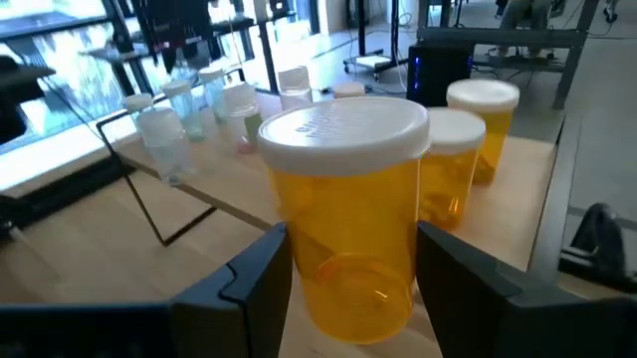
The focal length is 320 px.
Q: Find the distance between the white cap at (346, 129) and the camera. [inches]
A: 3.3 in
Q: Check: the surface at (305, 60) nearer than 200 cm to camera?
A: No
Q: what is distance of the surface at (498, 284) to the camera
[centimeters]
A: 6.4 cm
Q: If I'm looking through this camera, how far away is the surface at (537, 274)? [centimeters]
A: 16.8 cm
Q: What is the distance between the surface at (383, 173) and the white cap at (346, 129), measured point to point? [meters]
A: 0.015 m
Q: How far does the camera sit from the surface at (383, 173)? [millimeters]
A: 78 mm
